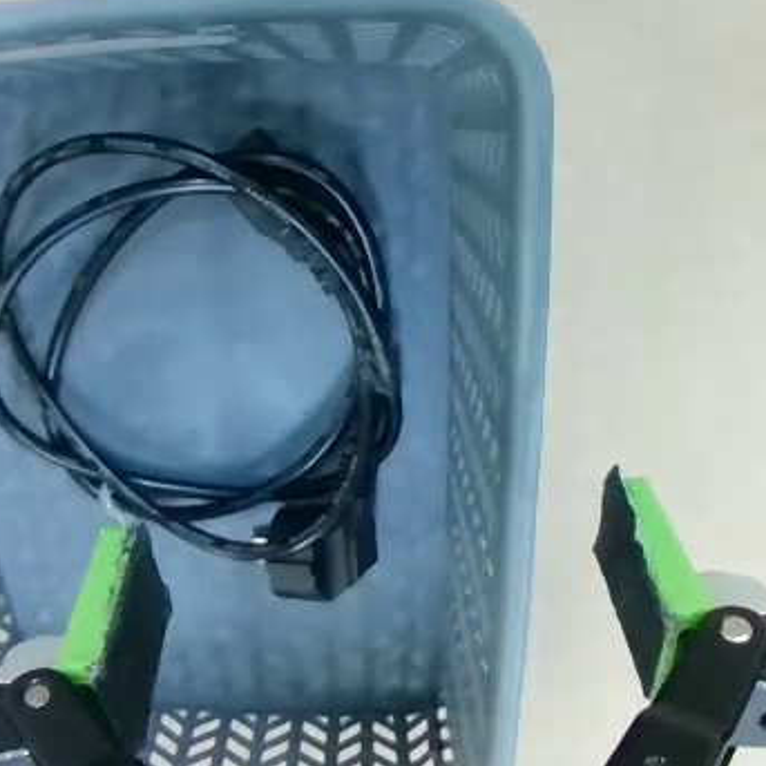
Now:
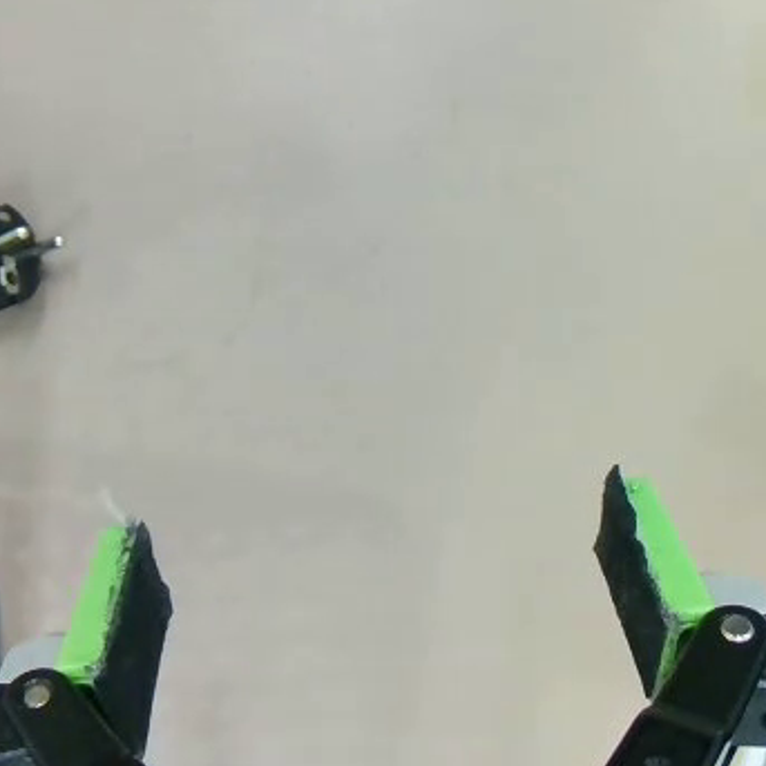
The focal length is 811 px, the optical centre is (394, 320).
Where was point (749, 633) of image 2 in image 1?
on the gripper
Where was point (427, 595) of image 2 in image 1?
out of view
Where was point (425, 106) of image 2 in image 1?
out of view
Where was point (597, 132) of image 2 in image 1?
out of view
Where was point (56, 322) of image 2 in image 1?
out of view
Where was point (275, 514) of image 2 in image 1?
out of view
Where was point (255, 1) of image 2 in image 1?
out of view
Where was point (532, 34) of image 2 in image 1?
out of view
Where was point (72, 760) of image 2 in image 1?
on the gripper
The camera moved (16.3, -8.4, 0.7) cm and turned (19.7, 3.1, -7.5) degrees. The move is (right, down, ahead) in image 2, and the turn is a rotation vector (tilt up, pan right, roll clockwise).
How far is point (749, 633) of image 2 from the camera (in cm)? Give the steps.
Same point in image 1: it moves with the camera, so can't triangulate
Estimated depth: about 8.8 cm
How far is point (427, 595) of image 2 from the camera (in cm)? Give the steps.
Same point in image 1: out of view, so can't triangulate
Estimated depth: about 28.4 cm
